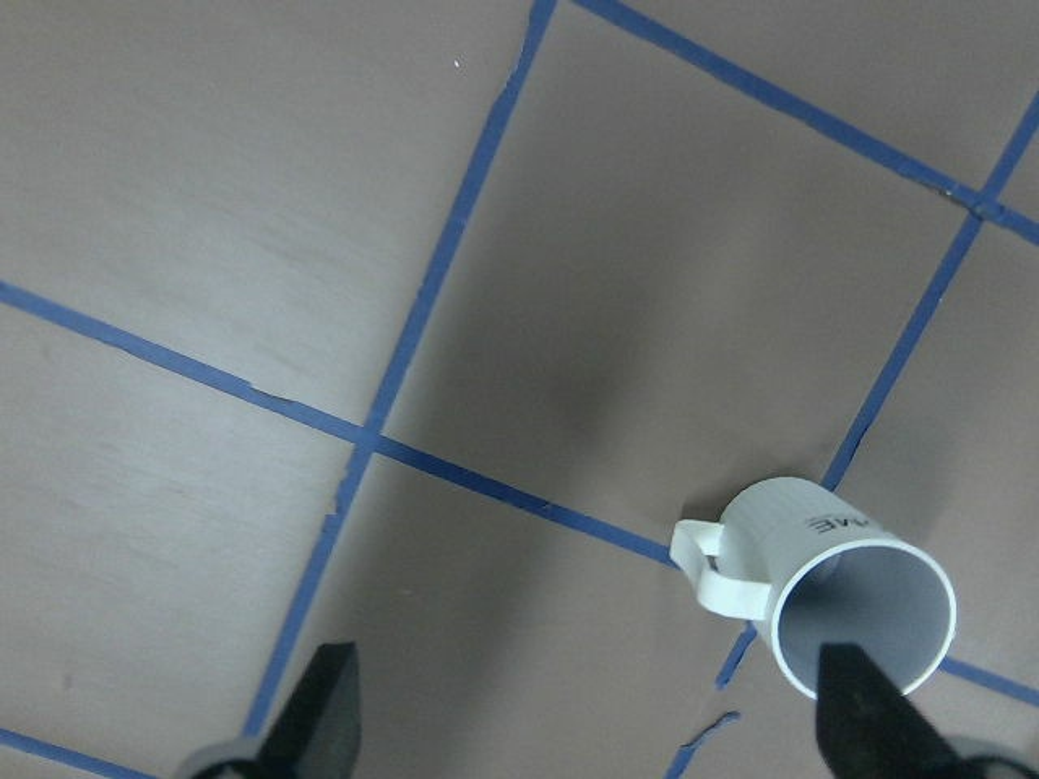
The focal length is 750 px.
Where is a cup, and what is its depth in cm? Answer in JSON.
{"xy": [806, 568], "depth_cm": 34.7}
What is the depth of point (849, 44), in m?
0.39
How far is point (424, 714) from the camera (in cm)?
45.0
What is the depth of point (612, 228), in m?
0.40
